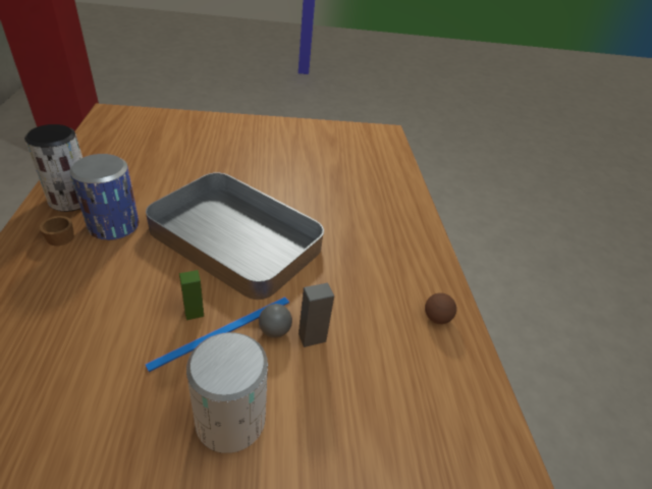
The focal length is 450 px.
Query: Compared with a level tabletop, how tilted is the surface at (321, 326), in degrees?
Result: 90°.
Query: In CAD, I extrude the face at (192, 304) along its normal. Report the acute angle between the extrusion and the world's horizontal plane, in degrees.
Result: 0°.
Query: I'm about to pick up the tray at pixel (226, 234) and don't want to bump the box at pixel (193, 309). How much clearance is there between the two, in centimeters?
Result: 5 cm.
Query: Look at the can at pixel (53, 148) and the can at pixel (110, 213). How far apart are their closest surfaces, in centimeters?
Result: 3 cm.
